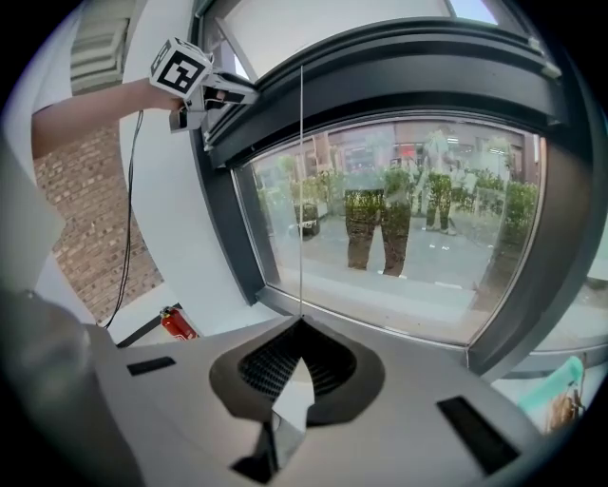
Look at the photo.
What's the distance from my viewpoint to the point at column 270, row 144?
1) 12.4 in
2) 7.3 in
1
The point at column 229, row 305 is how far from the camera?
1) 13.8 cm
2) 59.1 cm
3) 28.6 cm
2
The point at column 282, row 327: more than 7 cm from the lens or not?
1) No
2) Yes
2
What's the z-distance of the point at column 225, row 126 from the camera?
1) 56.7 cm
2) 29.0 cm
2
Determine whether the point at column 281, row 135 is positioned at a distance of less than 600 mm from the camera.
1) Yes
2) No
1
